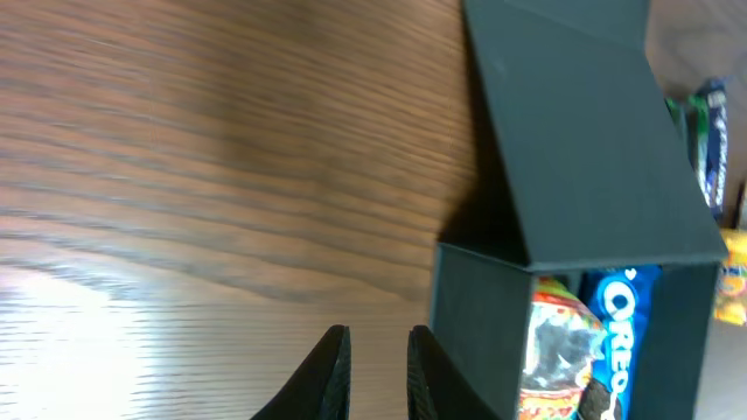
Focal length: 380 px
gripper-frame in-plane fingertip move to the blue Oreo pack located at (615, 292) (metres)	right by 0.191, then down by 0.118
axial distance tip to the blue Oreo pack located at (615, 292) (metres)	0.170
